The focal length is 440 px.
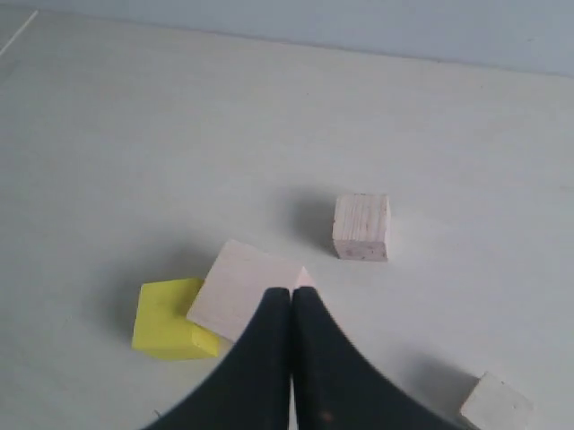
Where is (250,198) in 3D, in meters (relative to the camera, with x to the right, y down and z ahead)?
(-0.041, 0.001, 0.526)

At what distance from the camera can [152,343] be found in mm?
402

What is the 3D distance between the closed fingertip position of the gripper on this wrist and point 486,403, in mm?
282

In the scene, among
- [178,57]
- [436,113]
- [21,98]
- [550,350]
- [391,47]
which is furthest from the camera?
[21,98]

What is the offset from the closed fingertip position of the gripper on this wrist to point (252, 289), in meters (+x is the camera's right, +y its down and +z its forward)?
(-0.030, 0.046, 0.260)

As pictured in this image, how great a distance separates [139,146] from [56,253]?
0.175 meters

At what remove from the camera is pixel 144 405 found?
0.437m

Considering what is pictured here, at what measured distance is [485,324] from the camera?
1.288ft

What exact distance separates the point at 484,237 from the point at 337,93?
0.255 metres

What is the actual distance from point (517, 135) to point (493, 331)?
0.697 feet

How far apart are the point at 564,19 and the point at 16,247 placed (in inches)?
26.91

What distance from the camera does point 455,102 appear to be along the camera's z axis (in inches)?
20.29

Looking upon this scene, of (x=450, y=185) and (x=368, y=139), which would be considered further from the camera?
(x=368, y=139)

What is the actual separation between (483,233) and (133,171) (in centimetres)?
43.6

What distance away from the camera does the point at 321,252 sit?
1.536 ft

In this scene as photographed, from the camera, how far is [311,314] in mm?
98

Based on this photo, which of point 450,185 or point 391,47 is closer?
point 450,185

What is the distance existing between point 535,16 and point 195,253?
434 mm

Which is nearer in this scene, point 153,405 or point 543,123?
point 153,405

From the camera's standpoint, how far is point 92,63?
739 millimetres

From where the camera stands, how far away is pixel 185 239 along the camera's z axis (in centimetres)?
52.1

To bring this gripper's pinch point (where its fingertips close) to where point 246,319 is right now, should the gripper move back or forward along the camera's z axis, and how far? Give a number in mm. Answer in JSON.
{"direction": "forward", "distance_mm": 248}

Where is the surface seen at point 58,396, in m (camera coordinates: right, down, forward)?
(-0.236, 0.208, 0.465)

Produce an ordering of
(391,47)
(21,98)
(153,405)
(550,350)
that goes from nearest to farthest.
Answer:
(550,350) → (153,405) → (391,47) → (21,98)

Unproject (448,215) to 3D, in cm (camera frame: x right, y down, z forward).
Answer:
(16.6, 1.8, 45.1)

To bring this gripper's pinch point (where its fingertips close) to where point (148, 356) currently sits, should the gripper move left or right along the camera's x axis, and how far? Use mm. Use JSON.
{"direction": "left", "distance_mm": 144}

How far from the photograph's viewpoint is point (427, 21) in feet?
1.657
